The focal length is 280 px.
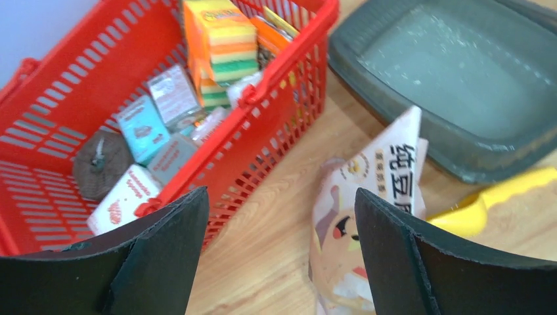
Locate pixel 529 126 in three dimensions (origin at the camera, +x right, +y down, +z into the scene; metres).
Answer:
(0.374, -0.051, 0.427)

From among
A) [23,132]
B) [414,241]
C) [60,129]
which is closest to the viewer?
[414,241]

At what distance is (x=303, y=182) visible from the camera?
492 mm

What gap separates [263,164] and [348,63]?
0.208m

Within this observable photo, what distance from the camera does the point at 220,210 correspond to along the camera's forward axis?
429 mm

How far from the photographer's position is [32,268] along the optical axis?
46 millimetres

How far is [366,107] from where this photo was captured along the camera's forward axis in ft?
1.558

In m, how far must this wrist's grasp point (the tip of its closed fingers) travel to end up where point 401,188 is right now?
0.203

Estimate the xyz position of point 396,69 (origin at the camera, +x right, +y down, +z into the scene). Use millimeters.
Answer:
(203, -164, 510)

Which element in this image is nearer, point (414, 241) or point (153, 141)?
point (414, 241)

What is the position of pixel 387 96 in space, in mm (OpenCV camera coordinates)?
(149, -92, 409)

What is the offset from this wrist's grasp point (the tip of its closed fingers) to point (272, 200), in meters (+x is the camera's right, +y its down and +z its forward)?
(-0.018, 0.053, 0.346)

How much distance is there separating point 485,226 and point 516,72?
0.258m

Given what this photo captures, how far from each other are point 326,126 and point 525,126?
305mm

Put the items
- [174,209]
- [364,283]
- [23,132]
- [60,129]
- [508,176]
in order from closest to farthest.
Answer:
[174,209] < [364,283] < [508,176] < [23,132] < [60,129]

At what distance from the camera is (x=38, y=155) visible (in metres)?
0.444

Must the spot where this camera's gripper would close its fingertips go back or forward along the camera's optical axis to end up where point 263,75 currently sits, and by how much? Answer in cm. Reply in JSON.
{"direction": "forward", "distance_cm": 13.4}

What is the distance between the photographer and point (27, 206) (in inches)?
14.33

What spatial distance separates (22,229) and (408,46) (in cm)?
63.7

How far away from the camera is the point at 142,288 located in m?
0.079

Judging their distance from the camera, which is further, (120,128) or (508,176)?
(120,128)

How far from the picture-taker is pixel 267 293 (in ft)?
1.479

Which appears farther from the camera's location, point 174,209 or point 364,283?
point 364,283

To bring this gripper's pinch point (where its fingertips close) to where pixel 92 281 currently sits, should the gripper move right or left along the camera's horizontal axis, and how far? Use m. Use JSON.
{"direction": "left", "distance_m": 0.038}

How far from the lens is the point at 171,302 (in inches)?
3.98

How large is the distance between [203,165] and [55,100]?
1.014ft

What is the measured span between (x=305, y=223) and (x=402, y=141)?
0.222m
